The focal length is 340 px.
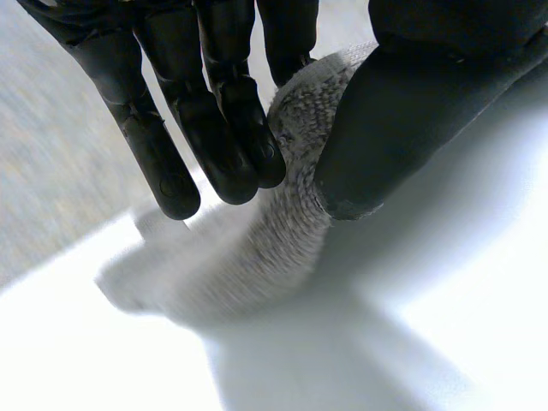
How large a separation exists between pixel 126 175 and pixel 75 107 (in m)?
0.131

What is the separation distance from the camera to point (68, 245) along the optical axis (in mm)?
571

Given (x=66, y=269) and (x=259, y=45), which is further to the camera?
(x=259, y=45)

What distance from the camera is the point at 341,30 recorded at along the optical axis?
0.704m

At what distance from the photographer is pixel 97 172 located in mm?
567

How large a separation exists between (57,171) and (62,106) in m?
0.104

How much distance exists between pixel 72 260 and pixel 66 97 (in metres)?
0.257

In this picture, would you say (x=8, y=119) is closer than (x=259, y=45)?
Yes

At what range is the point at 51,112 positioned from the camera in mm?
521

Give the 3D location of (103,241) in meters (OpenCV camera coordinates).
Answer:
(-0.264, 0.050, 0.515)

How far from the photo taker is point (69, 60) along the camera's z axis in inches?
20.37

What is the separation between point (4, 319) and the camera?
16.26 inches

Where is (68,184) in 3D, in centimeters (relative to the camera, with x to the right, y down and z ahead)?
(-34.2, -3.9, 55.2)

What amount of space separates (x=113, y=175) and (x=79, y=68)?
0.176 metres

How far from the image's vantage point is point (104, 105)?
550mm

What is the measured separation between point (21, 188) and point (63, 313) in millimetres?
297

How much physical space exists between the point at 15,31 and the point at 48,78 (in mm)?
69

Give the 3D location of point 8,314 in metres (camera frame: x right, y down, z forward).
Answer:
(-0.339, 0.135, 0.424)

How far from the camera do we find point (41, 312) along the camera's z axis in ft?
1.226

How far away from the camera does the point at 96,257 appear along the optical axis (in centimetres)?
45.9
